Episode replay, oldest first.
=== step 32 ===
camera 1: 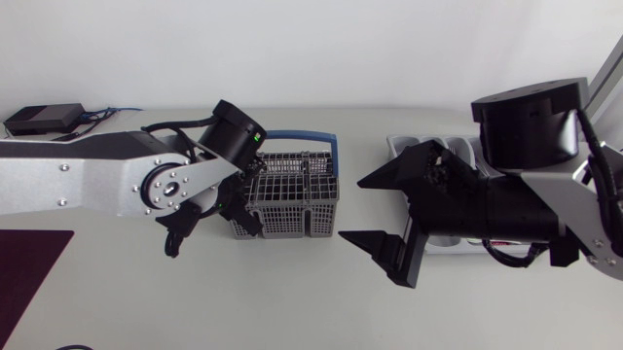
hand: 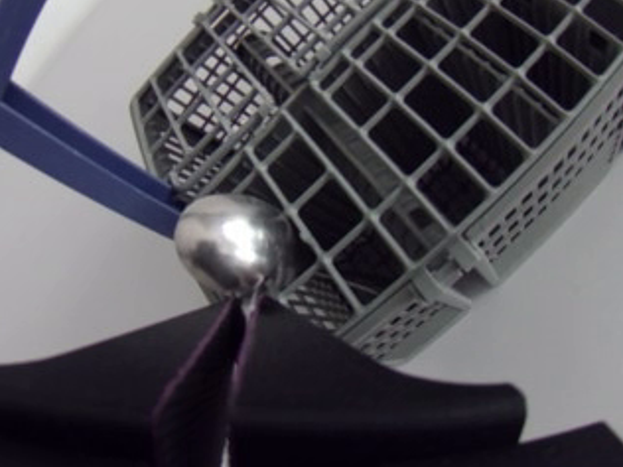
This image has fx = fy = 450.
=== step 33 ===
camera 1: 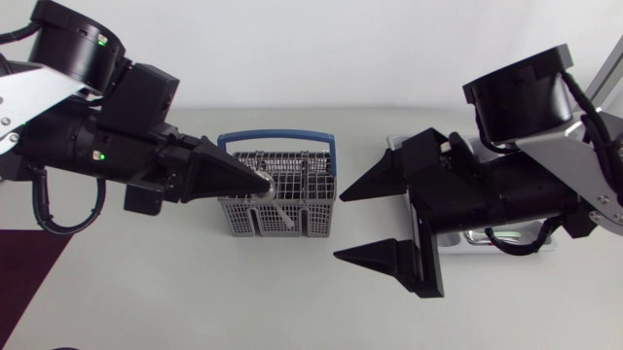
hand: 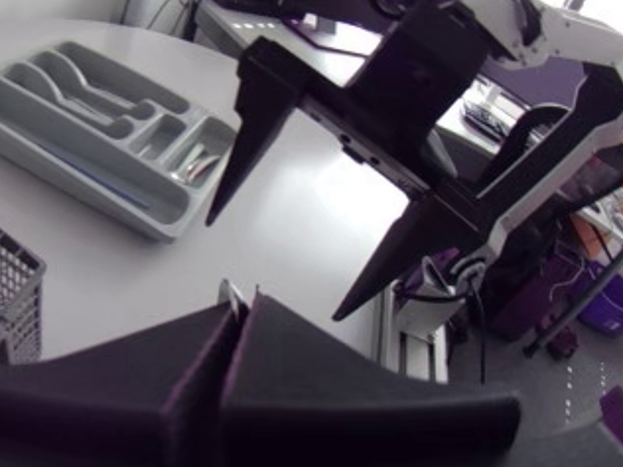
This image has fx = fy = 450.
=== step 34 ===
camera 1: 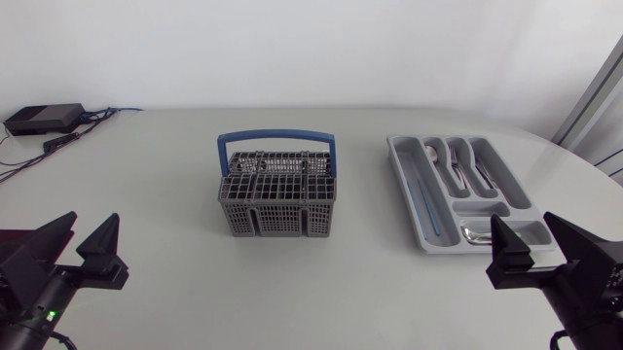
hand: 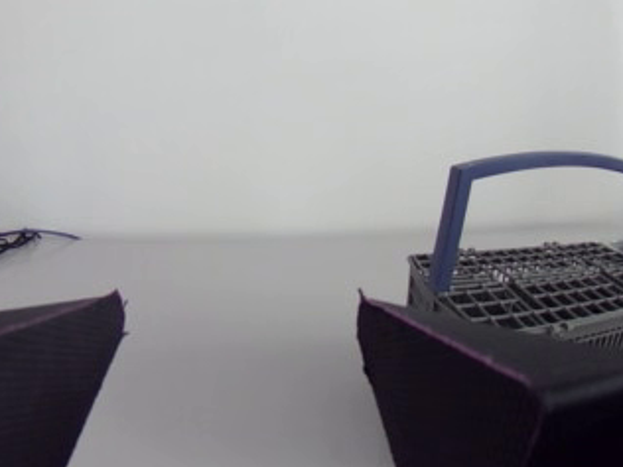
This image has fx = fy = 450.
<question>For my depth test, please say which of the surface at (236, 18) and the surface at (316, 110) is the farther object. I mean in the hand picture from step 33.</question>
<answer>surface at (236, 18)</answer>
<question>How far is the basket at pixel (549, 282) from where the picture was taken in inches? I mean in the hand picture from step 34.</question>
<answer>12.2</answer>
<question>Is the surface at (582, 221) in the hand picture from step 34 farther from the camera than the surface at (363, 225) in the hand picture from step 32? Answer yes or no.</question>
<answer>yes</answer>
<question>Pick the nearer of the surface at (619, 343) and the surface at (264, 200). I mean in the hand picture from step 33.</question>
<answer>surface at (264, 200)</answer>
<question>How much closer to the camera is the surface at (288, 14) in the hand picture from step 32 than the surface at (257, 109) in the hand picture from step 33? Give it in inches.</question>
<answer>3.3</answer>
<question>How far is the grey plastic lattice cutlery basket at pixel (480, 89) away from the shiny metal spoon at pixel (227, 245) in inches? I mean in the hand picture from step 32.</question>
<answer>3.2</answer>
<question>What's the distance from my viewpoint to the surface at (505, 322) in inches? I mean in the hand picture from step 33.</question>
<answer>73.2</answer>
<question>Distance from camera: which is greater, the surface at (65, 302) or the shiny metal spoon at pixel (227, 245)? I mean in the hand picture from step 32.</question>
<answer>surface at (65, 302)</answer>
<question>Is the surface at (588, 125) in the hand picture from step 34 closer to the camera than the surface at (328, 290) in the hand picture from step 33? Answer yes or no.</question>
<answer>no</answer>
